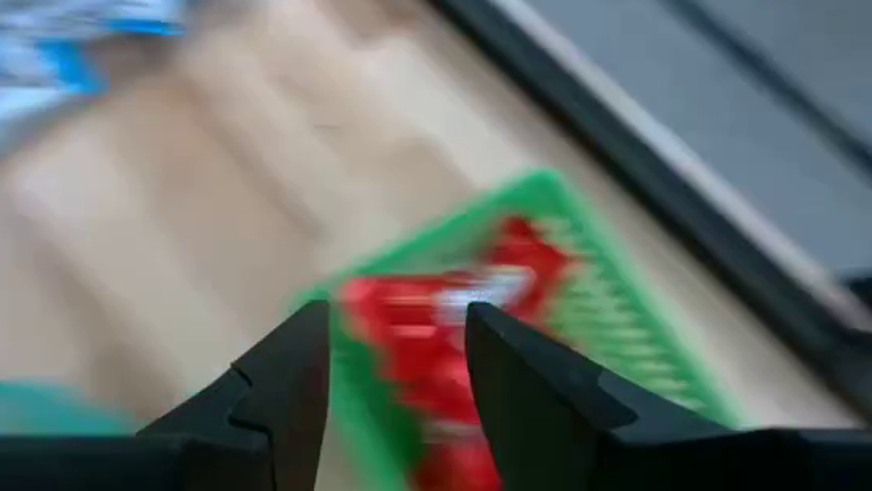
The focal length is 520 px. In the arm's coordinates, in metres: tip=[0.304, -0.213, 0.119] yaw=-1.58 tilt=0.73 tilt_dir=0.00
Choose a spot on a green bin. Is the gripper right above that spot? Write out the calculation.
Green bin: pixel (620, 306)
Where the gripper would land: (396, 373)
Error right in the image ≈ 0.083 m
Error up in the image ≈ 0.025 m
Image right, in the arm's axes = (cos(yaw), sin(yaw)) = (cos(-1.58), sin(-1.58)) = (-0.009, -1.000)
Image up, in the arm's axes = (-sin(yaw), cos(yaw)) = (1.000, -0.009)
Move = error right × image right + error up × image up = 0.083 × (-0.009, -1.000) + 0.025 × (1.000, -0.009) = (0.024, -0.083) m
Goal = tip + move = (0.304, -0.213) + (0.024, -0.083) = (0.328, -0.296) m
Distance to move = √(0.024² + (-0.083)²) = 0.086 m
Lined up (within 0.02 m)? 0.086 ≥ 0.02, so no
